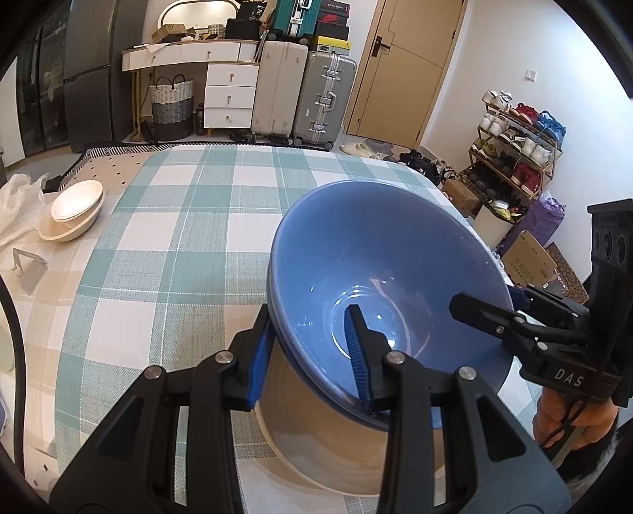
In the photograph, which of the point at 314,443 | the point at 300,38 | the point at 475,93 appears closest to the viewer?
the point at 314,443

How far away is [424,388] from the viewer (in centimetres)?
5.9

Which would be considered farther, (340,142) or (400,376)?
(340,142)

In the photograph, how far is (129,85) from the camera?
4.589ft

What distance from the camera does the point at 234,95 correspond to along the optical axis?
171.1 centimetres

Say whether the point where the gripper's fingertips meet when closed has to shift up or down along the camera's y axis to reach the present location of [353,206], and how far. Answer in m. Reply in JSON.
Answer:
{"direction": "up", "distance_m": 0.071}

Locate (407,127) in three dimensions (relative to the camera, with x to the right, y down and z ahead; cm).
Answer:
(130.3, -156.0, 271.2)

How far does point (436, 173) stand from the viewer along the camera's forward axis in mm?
2164

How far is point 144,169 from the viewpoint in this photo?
1.495ft

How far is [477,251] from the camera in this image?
19.5 centimetres

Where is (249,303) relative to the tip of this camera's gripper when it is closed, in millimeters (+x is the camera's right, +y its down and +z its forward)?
(-72, 35, 157)

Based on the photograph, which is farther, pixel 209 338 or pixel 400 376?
pixel 209 338

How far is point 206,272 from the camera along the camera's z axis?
1.000 feet

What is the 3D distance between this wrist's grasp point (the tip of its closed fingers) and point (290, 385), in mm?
126

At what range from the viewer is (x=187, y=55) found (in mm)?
1313

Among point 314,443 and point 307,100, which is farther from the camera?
point 307,100

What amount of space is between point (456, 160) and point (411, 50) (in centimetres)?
146.3

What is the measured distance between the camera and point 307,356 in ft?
0.327

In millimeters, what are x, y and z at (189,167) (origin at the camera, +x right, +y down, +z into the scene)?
(-271, -182, 488)

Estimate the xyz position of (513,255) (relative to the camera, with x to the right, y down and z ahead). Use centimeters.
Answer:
(146.7, 6.1, 126.7)

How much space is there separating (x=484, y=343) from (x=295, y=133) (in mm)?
2246

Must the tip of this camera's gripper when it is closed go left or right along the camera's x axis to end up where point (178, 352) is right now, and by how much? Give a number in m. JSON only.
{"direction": "left", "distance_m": 0.141}

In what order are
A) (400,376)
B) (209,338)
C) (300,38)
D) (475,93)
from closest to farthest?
(400,376) < (209,338) < (300,38) < (475,93)

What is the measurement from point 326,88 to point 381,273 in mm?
2095

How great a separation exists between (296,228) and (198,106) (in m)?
2.302

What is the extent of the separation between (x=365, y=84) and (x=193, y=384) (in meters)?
3.007

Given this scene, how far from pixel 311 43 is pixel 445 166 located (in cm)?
195.7
